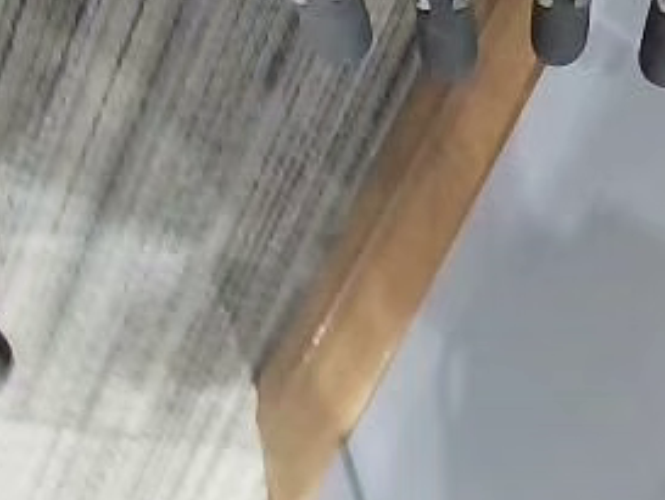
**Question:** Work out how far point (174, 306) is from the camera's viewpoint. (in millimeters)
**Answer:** 554

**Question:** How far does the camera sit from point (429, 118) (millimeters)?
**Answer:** 477

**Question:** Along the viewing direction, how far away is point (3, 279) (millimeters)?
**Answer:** 534

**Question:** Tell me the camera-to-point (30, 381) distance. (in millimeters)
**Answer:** 571

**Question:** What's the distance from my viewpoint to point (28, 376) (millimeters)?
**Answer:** 569

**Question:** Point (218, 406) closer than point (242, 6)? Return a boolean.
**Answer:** false

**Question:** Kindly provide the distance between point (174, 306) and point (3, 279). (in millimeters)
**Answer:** 101

